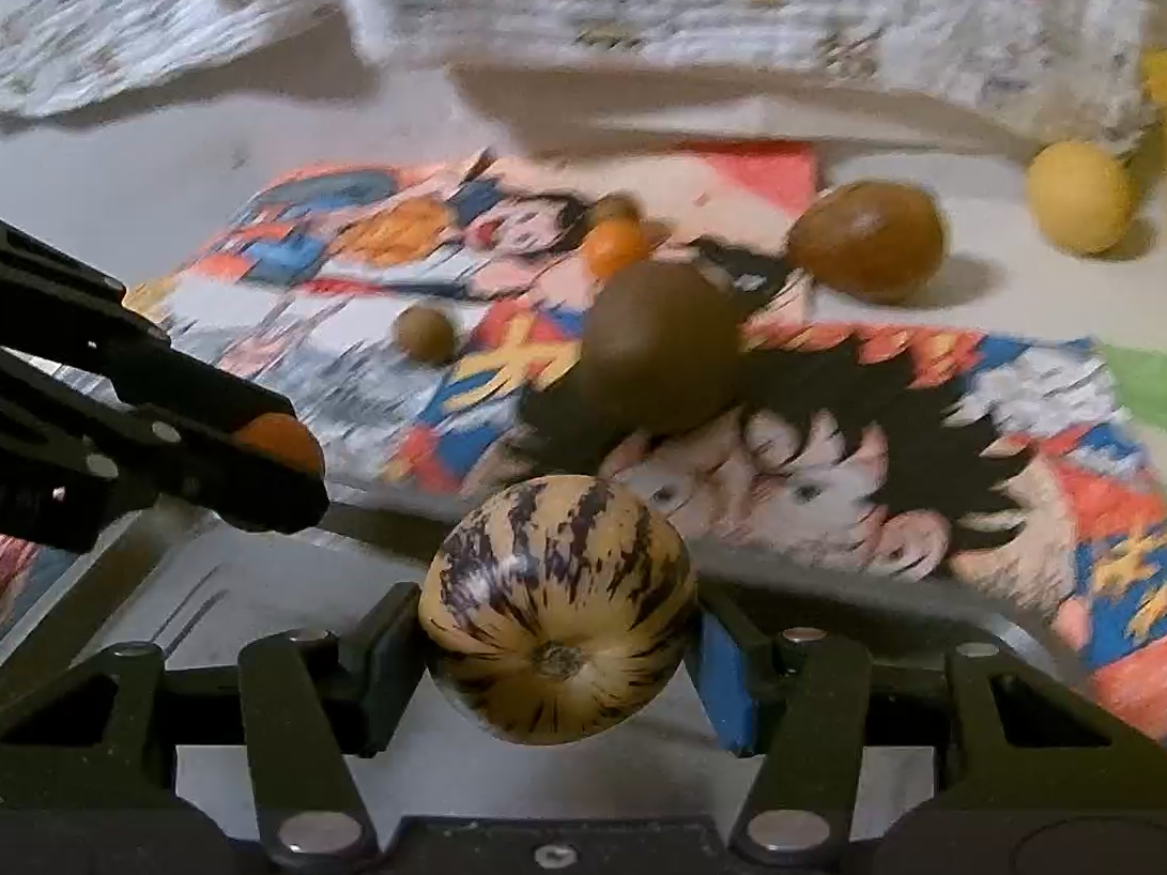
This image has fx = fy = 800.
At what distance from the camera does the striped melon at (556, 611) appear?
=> In this image, the depth of the striped melon at (556, 611) is roughly 0.123 meters.
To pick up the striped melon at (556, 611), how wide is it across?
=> The width across the striped melon at (556, 611) works out to 0.045 meters.
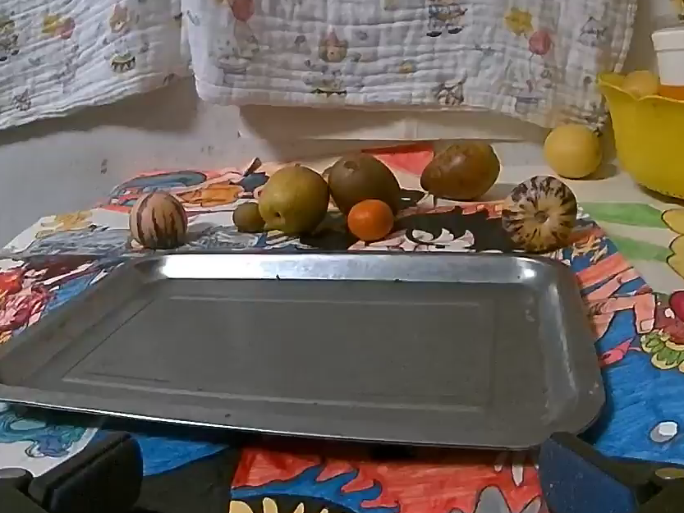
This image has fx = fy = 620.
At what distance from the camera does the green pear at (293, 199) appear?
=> In this image, the depth of the green pear at (293, 199) is roughly 0.470 meters.
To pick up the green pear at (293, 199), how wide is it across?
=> The width across the green pear at (293, 199) works out to 0.055 meters.
